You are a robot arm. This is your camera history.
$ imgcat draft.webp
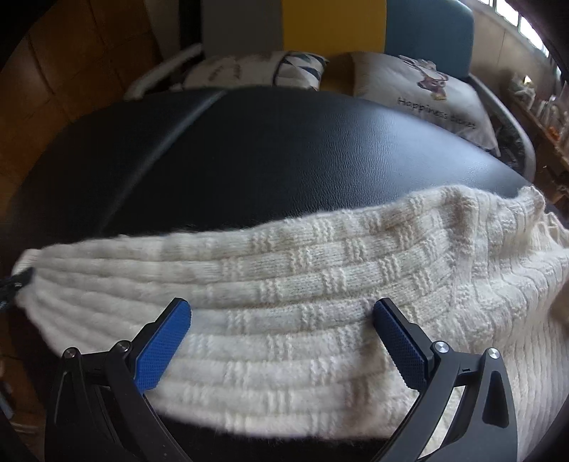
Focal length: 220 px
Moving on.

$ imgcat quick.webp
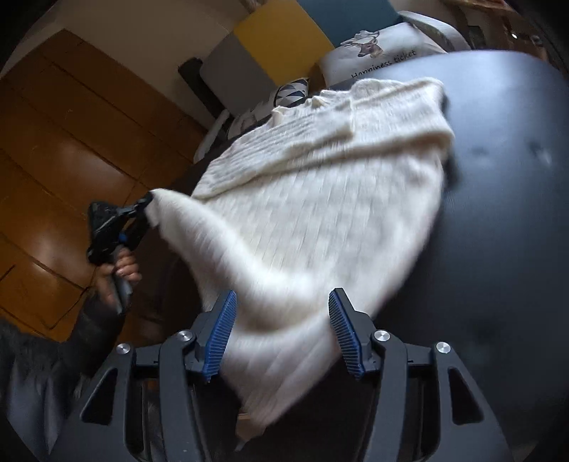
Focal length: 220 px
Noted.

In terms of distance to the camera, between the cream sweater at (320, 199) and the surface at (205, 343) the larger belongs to the cream sweater at (320, 199).
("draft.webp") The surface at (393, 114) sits 20 cm from the camera.
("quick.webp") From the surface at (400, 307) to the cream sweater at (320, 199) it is 14 cm.
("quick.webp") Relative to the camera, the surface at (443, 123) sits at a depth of 15 cm.
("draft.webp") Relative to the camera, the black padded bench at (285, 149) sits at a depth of 18 cm.
